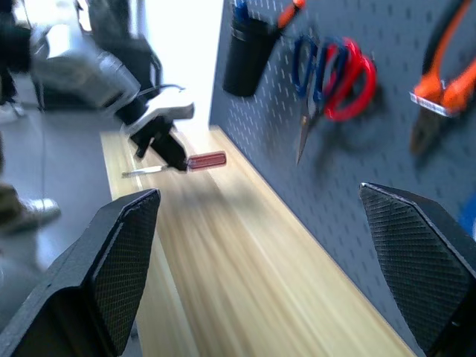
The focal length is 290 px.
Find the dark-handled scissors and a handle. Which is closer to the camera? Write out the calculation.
Dark-handled scissors: pixel (349, 63), depth ≈ 31.7 cm
Handle: pixel (301, 85), depth ≈ 41.0 cm
Comparison: 31.7 < 41.0
Closer to the camera: dark-handled scissors
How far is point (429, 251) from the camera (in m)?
0.068
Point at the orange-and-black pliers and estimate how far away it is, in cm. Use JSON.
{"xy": [447, 100], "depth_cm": 24.6}
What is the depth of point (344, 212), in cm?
40.9
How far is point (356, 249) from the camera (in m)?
0.400
